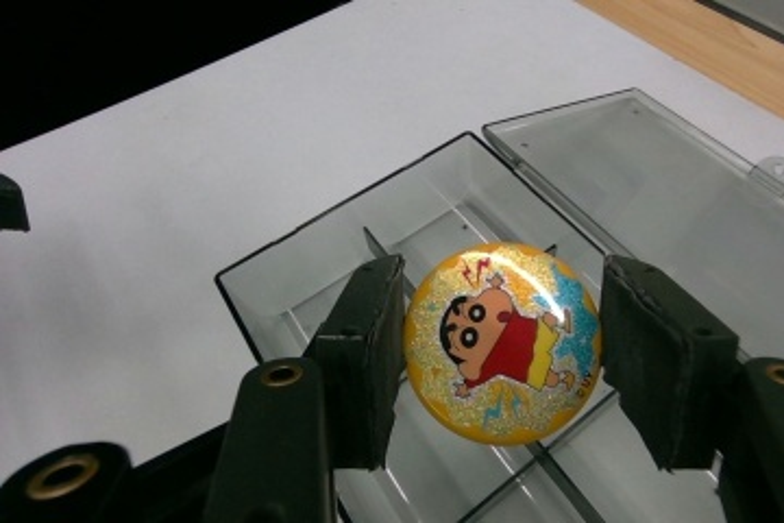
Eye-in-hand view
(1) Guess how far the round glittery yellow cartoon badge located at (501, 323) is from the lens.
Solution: 8.6 cm
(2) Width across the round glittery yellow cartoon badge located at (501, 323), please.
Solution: 3.6 cm
